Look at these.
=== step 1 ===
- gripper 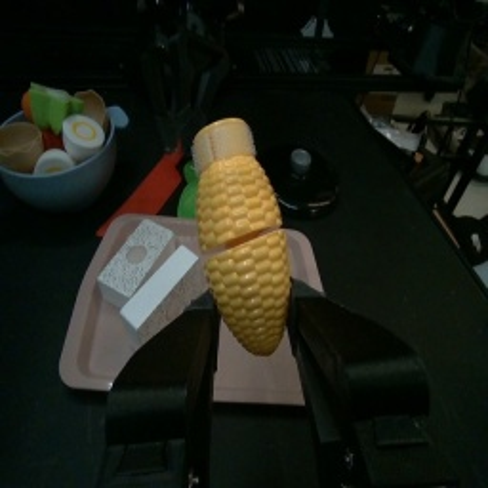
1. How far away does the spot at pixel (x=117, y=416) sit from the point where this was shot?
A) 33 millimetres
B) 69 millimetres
B)
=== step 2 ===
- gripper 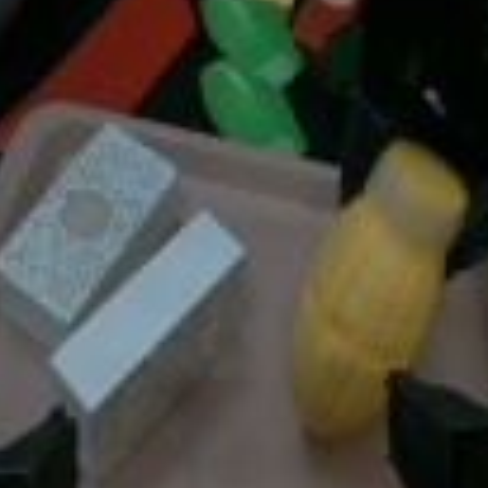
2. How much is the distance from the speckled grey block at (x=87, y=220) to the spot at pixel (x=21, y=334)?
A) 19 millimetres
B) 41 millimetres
B)
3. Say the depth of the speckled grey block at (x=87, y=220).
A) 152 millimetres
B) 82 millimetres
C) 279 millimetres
C)
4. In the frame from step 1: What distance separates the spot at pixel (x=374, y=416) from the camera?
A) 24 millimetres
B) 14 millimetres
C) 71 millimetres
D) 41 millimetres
C)
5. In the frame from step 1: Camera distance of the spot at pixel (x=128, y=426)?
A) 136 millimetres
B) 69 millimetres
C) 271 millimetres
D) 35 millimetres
B)
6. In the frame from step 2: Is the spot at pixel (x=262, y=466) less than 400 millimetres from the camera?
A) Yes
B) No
A)
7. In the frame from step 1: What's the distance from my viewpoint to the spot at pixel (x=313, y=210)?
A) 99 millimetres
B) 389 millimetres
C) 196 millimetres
B)
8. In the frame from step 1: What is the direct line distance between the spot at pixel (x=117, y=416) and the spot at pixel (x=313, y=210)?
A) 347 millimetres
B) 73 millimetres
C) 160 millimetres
A)
